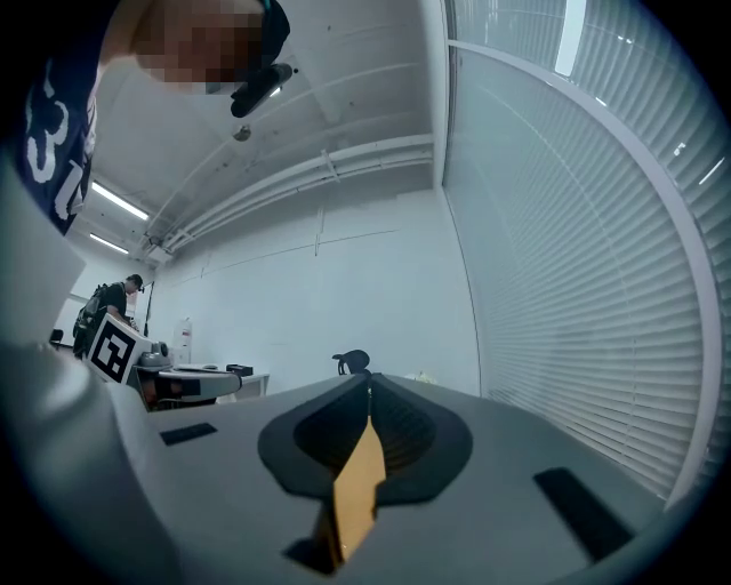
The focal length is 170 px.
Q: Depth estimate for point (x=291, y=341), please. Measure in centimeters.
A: Approximately 159.7 centimeters
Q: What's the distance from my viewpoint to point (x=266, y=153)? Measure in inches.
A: Approximately 70.8 inches
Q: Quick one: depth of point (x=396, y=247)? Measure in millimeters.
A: Approximately 1583 millimeters
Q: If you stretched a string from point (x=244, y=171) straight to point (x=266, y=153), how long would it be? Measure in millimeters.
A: Approximately 463 millimeters
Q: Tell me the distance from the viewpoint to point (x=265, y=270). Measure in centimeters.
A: Approximately 192.8 centimeters
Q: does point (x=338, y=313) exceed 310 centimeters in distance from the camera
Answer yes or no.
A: No
